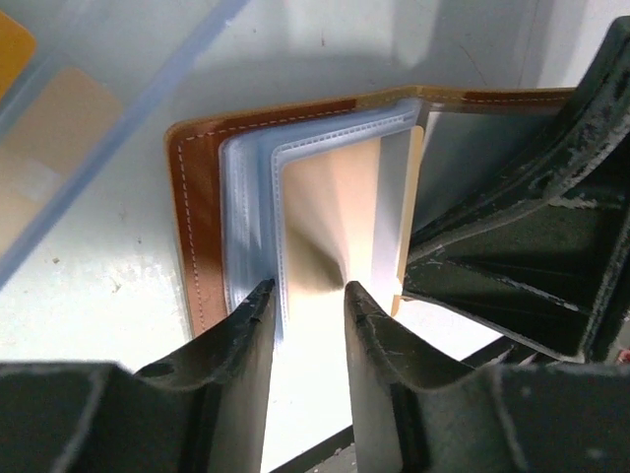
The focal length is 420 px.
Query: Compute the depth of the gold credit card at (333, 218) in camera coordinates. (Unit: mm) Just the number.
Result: 148
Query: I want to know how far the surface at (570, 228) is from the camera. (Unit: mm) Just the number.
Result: 133
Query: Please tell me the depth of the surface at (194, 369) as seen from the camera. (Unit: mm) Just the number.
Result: 74
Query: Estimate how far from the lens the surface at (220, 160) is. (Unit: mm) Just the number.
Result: 121
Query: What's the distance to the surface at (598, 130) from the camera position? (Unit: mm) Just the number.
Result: 108
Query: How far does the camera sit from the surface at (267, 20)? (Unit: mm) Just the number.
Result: 109
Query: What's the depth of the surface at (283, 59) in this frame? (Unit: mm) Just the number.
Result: 117
